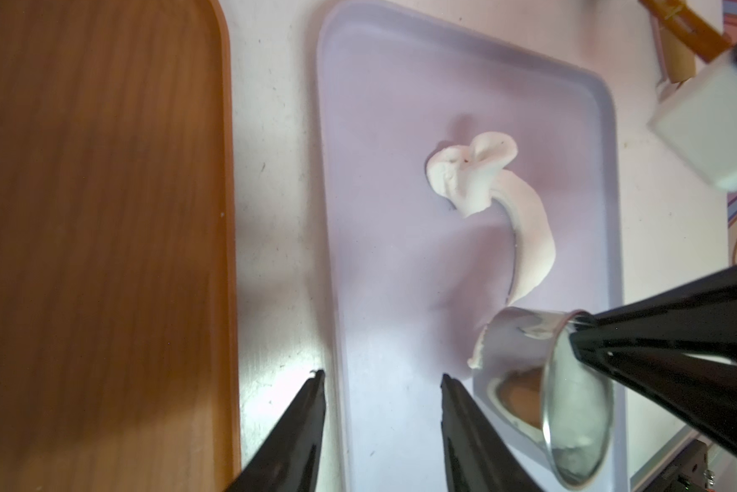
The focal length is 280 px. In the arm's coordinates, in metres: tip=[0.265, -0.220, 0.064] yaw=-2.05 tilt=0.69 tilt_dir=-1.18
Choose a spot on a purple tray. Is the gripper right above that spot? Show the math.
Purple tray: at (368, 162)
Spot straight below the gripper: (331, 346)
Gap right in the picture ≈ 0.019 m
Gap up in the picture ≈ 0.089 m
Picture right, in the arm's axes = (cos(yaw), sin(yaw)) = (cos(-2.05), sin(-2.05)) = (-0.461, -0.887)
Picture up, in the arm's axes = (-sin(yaw), cos(yaw)) = (0.887, -0.461)
Move = gap right * picture right + gap up * picture up = 0.019 * (-0.461, -0.887) + 0.089 * (0.887, -0.461) = (0.070, -0.058) m
New position = tip + move = (0.265, -0.220) + (0.070, -0.058) = (0.335, -0.278) m
Distance to move = sqrt(0.070^2 + (-0.058)^2) = 0.091 m
Lined up (within 0.02 m)? 0.091 >= 0.02, so no
